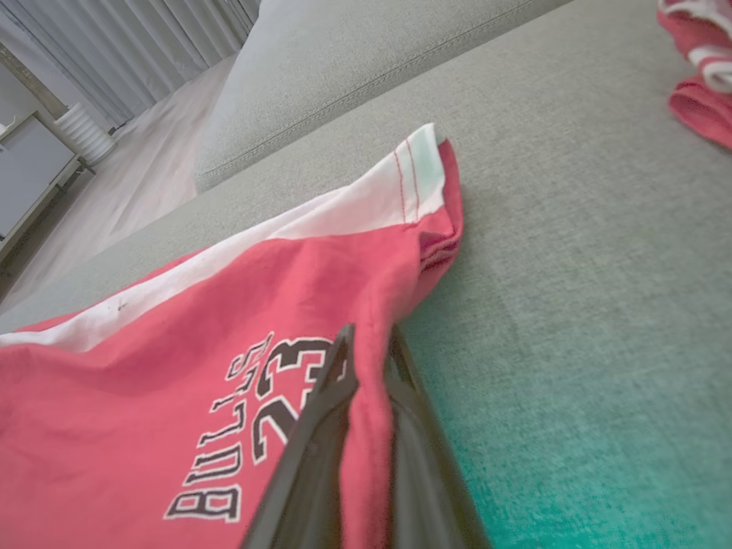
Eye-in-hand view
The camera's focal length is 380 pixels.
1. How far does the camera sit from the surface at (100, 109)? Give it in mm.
Around 3385 millimetres.
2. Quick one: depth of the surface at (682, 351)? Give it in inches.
Depth: 3.7 inches.
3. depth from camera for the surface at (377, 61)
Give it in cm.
I'd estimate 45.0 centimetres.
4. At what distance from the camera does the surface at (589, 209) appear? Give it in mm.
Approximately 133 millimetres.
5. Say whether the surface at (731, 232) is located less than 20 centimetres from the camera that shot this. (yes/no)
Yes.
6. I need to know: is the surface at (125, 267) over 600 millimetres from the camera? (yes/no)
No.
